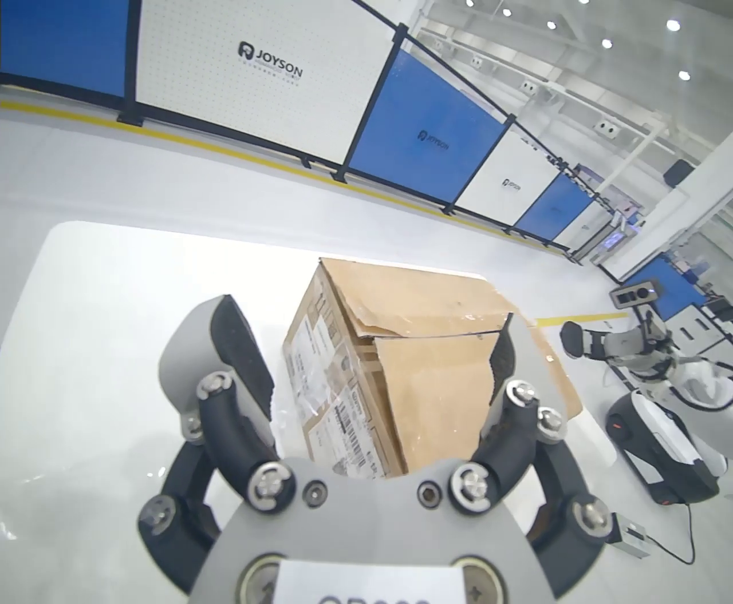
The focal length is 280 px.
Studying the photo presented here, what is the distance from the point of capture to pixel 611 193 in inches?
177.84

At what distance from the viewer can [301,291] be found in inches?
18.81

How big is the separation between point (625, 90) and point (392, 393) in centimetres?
653.7

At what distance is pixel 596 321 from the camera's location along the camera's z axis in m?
3.192

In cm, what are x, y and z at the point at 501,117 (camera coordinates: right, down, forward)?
(119.5, -174.0, 249.8)

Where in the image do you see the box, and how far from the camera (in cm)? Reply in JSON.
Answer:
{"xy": [413, 320], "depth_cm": 28.6}

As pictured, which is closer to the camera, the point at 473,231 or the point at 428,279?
the point at 428,279

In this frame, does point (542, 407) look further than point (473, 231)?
No

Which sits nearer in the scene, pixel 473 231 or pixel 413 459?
pixel 413 459

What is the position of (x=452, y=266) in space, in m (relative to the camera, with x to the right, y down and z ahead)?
(0.677, -0.303, 2.366)

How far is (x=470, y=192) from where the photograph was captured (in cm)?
313.4

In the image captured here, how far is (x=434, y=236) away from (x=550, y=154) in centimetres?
181.0

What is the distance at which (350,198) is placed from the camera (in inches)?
90.88

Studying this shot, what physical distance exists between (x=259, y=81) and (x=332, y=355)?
2189 mm

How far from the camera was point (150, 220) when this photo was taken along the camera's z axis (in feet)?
3.824

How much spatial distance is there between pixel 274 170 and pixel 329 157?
1.737ft

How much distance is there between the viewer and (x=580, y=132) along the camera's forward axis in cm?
448.2

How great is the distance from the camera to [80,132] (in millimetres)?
1298
